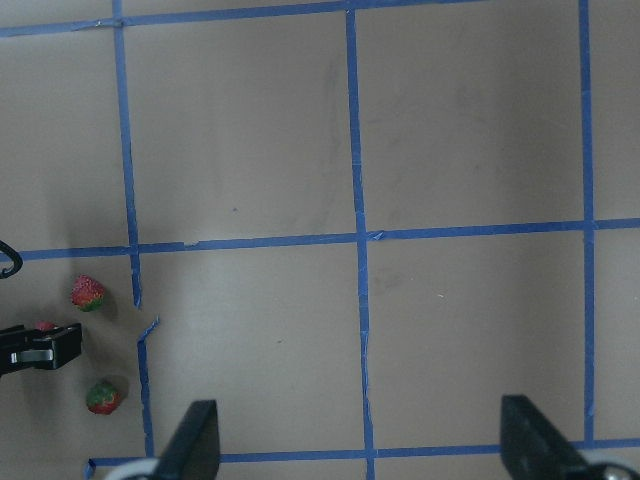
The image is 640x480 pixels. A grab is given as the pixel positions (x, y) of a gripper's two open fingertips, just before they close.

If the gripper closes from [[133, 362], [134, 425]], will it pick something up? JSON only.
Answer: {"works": false, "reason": "misses"}

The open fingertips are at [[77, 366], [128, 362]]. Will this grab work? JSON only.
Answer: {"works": false, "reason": "misses"}

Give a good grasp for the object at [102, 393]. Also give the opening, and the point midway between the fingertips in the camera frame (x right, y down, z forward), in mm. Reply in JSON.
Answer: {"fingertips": [[90, 377], [123, 415]], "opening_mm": 55, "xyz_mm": [-235, 171, 509]}

